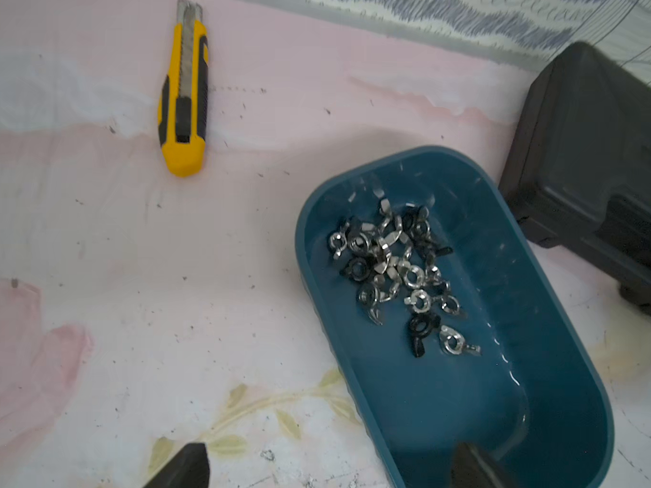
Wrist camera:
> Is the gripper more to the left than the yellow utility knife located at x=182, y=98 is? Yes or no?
No
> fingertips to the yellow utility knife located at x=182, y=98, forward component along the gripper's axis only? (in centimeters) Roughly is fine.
That'd be 23 centimeters.
